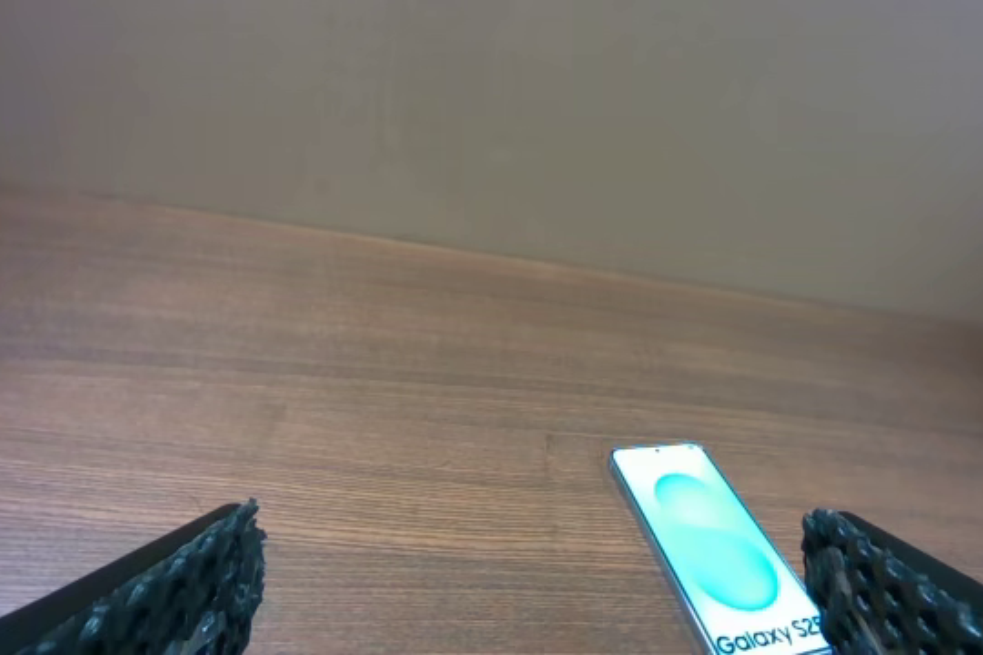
Would you say the phone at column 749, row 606 is left or right of the gripper?
Right.
How much further along its pointing direction must the tool tip go to reach the level of the phone? No need to be exact.
131 mm.
